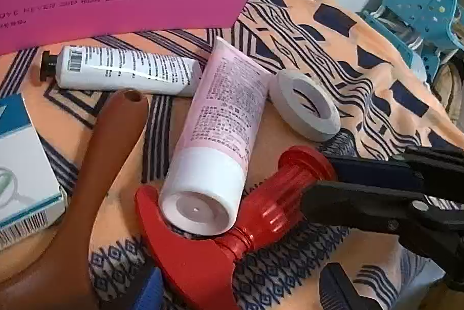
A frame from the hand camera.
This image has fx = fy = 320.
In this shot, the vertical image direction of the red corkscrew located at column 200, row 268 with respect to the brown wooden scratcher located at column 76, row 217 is down.
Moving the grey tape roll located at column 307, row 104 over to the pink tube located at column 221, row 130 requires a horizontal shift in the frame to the left.
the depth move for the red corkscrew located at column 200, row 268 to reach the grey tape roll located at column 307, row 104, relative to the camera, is farther
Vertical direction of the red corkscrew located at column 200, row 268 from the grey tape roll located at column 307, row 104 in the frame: down
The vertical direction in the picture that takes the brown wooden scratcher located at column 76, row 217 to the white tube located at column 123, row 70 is up.
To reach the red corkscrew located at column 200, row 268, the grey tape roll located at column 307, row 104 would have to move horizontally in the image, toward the left.
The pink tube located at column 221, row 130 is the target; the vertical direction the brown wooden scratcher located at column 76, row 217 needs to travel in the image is up.
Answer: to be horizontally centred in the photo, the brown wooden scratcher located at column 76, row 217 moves right.
